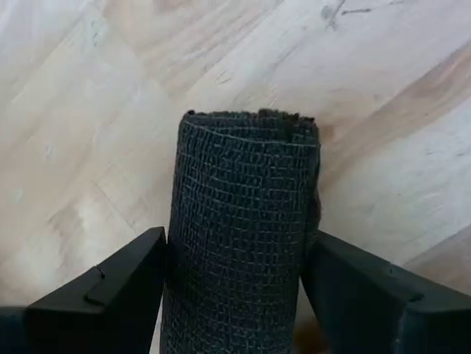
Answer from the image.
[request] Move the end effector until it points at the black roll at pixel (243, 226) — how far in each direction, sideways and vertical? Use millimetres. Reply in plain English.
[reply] 1 mm to the right and 15 mm up in the tool frame.
